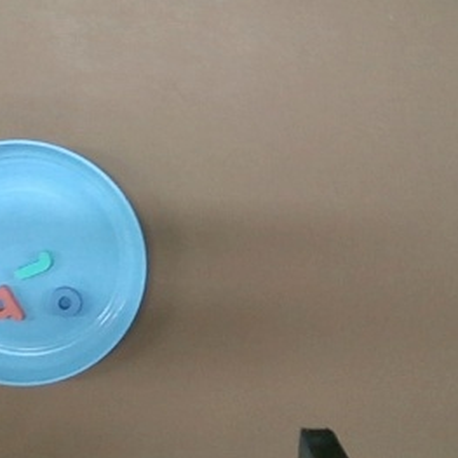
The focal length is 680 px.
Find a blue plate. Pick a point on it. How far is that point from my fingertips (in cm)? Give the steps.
Where the fingertips would meet: pixel (102, 443), depth ≈ 16.4 cm
Blue plate: pixel (6, 202), depth ≈ 54.4 cm
Forward = object depth − fingertip depth = 54.4 − 16.4 = 38.0 cm
Right of the fingertips ≈ -10.1 cm
Down from the fingertips ≈ -5.1 cm
Total distance = √(forward² + right² + down²) = √(38.0² + (-10.1)² + (-5.1)²) = 39.6 cm
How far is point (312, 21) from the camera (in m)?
0.534
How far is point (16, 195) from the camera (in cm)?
54.4
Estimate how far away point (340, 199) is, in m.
0.553
